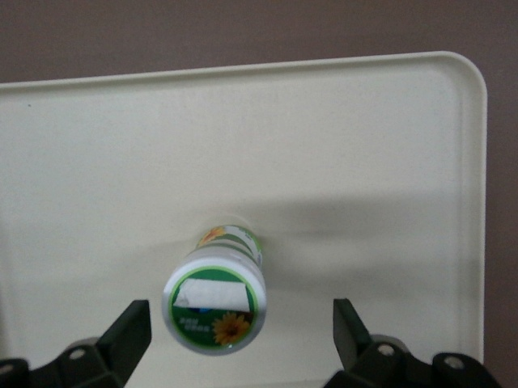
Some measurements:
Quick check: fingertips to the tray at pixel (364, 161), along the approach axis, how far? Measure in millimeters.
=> Close to 90 millimeters.
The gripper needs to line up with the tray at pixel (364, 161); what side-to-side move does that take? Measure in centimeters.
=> I'd say 8.6 centimeters to the right.
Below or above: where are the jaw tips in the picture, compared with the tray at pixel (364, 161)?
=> The jaw tips appear below the tray at pixel (364, 161) in the picture.
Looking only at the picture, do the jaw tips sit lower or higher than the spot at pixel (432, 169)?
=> In the picture, the jaw tips appear lower than the spot at pixel (432, 169).
